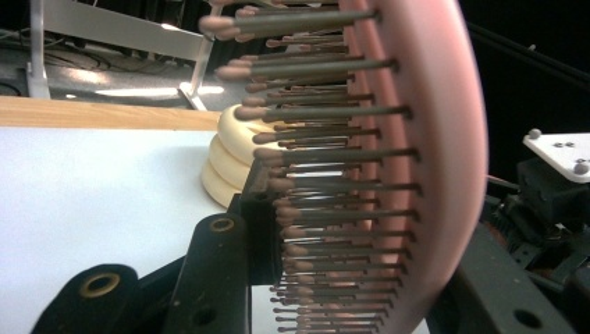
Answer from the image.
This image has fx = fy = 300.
- distance from camera to the cream ringed cup at pixel (230, 149)?
A) 7.2 inches
B) 12.3 inches
C) 4.2 inches
D) 2.5 inches
- B) 12.3 inches
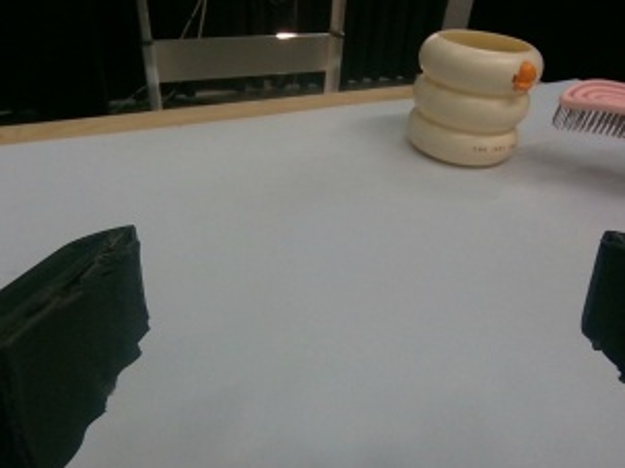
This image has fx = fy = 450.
- distance from camera to the point at (25, 440)?
A) 8.4 inches
B) 16.1 inches
C) 4.4 inches
D) 2.3 inches
- D) 2.3 inches
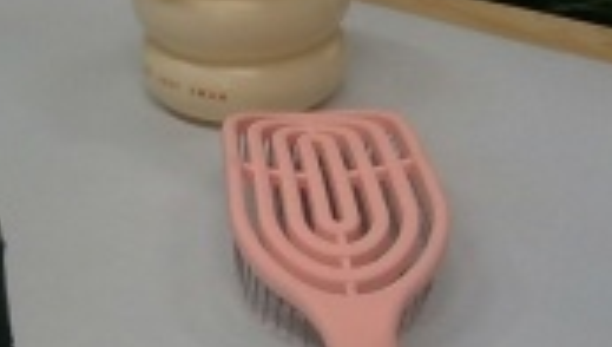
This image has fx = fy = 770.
- distance from camera to the point at (182, 210)?
A) 12.1 inches
B) 22.7 inches
C) 42.5 inches
- A) 12.1 inches
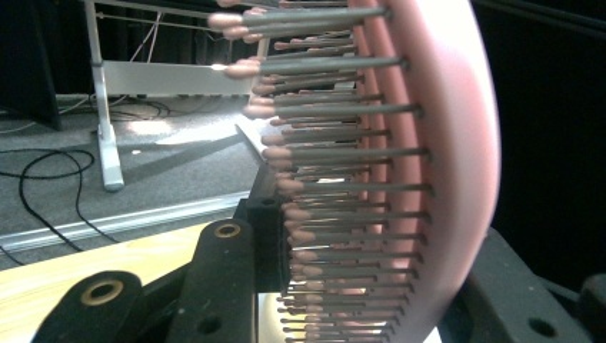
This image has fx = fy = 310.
- distance from camera to the hairbrush at pixel (400, 177)?
A) 2.3 inches
B) 4.6 inches
- A) 2.3 inches
